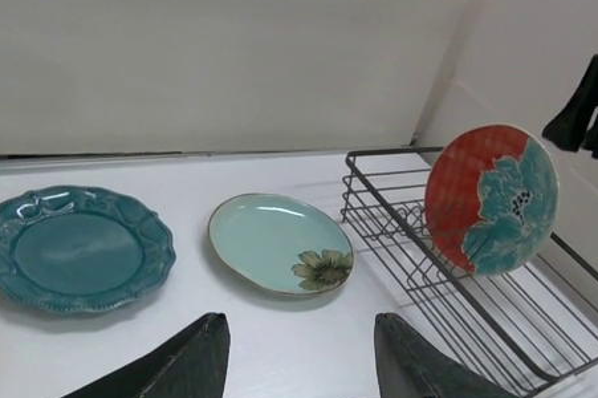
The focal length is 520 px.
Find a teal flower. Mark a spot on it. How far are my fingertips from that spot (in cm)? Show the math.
Where the fingertips would meet: at (299, 321), depth ≈ 14.9 cm
Teal flower: at (517, 191), depth ≈ 70.5 cm
Forward = object depth − fingertip depth = 70.5 − 14.9 = 55.6 cm
Right of the fingertips ≈ 27.6 cm
Down from the fingertips ≈ -11.6 cm
Straight-line distance = √(forward² + right² + down²) = √(55.6² + 27.6² + (-11.6)²) = 63.1 cm
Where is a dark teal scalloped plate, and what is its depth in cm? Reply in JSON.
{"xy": [66, 250], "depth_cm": 57.8}
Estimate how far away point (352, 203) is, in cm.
84.5
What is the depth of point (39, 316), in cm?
51.5
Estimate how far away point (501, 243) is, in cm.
72.5
